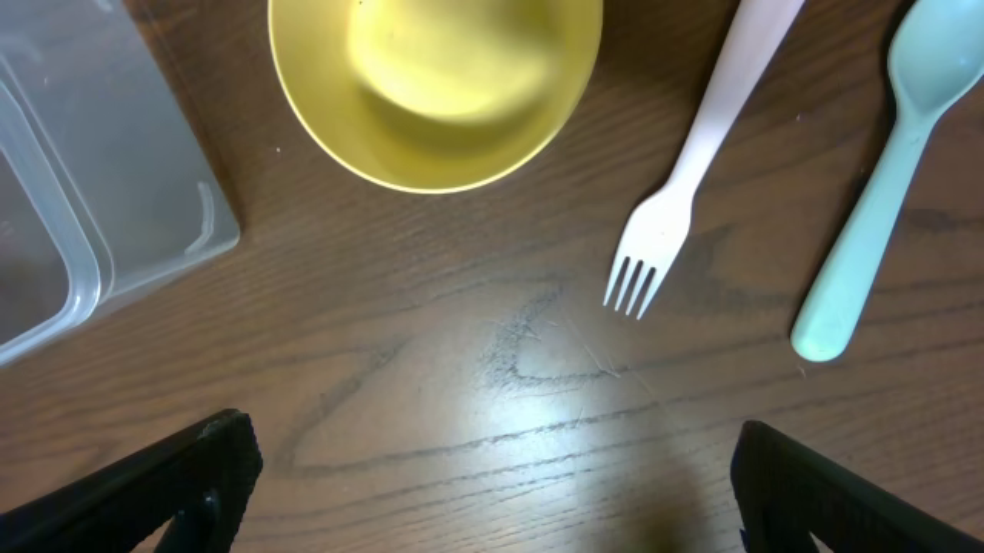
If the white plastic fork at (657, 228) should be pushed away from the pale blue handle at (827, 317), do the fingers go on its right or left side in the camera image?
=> right
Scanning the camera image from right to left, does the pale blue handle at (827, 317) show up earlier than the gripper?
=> yes
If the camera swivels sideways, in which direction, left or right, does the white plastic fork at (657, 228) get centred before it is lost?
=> right
